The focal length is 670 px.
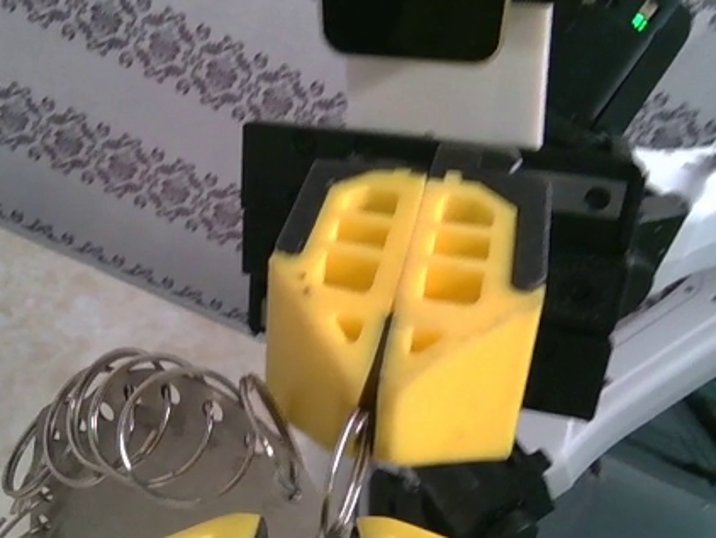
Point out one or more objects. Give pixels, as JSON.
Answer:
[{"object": "keyring", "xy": [138, 433]}]

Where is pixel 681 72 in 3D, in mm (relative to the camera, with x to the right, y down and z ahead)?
(300, -183, 654)

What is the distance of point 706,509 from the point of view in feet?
2.721

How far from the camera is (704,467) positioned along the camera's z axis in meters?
0.932

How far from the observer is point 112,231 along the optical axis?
718 millimetres

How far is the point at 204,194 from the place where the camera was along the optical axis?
0.700m

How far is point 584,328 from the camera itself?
175 mm

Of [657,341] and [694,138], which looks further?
[694,138]

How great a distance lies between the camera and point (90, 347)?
540 mm

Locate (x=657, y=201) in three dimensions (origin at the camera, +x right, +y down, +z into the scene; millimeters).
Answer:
(133, -30, 310)

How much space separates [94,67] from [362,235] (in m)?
0.603

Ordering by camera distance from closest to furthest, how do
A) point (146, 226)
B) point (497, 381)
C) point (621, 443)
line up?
point (497, 381) → point (146, 226) → point (621, 443)

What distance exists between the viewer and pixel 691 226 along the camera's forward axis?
32.9cm

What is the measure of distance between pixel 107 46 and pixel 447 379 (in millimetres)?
631

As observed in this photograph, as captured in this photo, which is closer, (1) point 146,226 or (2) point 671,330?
(2) point 671,330

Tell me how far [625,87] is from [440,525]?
30.6 centimetres

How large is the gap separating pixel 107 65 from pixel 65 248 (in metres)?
0.211

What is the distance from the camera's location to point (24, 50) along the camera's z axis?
636 millimetres
